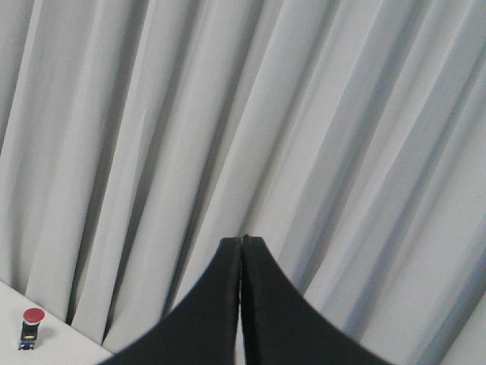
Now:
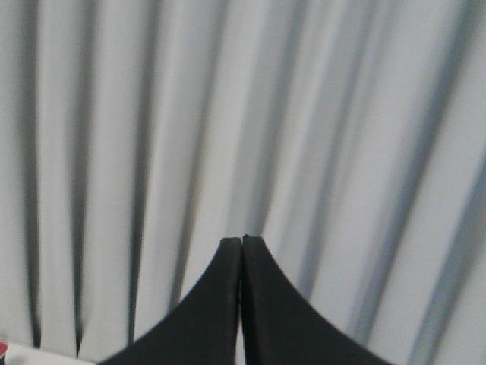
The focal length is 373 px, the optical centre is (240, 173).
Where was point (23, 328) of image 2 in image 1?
[61, 303]
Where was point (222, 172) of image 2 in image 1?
[285, 200]
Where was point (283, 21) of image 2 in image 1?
[381, 64]
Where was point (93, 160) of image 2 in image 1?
[163, 159]
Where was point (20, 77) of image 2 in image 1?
[117, 71]
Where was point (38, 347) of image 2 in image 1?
[69, 324]
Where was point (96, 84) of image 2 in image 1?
[184, 90]
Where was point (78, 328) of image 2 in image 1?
[110, 317]
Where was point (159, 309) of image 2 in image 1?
hidden
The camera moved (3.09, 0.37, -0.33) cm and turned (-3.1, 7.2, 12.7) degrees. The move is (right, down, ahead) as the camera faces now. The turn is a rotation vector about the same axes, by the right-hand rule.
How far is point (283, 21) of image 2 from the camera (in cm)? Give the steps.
In image 1: (381, 64)
Lens distortion: small
Corrected for the turn = (381, 64) rotated by (3.1, -7.2, -12.7) degrees = (303, 23)
Disparity in x = 303 - 283 = 20 px
Pixels from centre = 303 - 240 = 63 px
Depth = (focal length · move right - pixels from centre · move ahead) / disparity = (373 · 3.09 - 63 · (-0.33)) / 20 = (1152.57 - (-20.79)) / 20 = 1173.36 / 20 = 58.7 cm
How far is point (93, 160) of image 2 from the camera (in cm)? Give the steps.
In image 1: (163, 159)
Lens distortion: small
Corrected for the turn = (163, 159) rotated by (3.1, -7.2, -12.7) degrees = (109, 161)
Disparity in x = 109 - 93 = 16 px
Pixels from centre = 109 - 240 = -131 px
Depth = (focal length · move right - pixels from centre · move ahead) / disparity = (373 · 3.09 - (-131) · (-0.33)) / 16 = (1152.57 - 43.23) / 16 = 1109.34 / 16 = 69.3 cm
